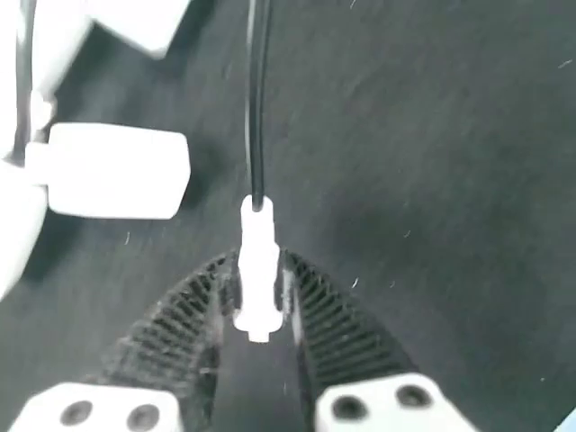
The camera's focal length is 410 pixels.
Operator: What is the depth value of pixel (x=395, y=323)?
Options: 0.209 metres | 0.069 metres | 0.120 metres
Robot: 0.209 metres
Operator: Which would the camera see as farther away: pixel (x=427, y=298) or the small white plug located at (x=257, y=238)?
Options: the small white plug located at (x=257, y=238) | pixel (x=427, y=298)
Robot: pixel (x=427, y=298)
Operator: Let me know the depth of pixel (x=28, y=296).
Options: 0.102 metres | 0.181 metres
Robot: 0.181 metres
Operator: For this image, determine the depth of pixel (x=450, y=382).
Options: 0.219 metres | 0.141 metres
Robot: 0.219 metres
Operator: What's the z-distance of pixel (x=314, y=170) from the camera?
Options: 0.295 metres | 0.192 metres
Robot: 0.192 metres
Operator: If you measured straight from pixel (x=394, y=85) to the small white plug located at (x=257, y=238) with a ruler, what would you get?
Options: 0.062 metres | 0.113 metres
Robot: 0.113 metres
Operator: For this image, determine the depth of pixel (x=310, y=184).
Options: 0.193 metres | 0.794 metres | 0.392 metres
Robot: 0.193 metres
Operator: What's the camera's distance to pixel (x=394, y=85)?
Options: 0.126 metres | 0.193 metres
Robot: 0.193 metres
